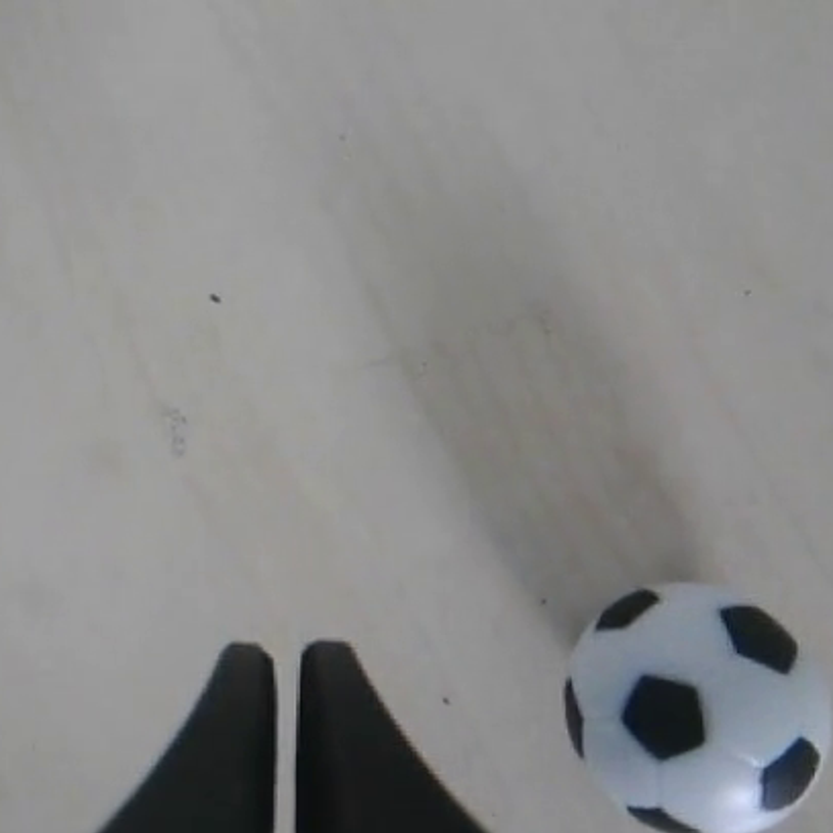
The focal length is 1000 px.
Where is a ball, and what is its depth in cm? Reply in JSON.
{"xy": [697, 705], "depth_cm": 12.9}
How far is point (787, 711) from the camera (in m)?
0.128
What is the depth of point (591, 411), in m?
0.163
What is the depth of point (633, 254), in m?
0.161
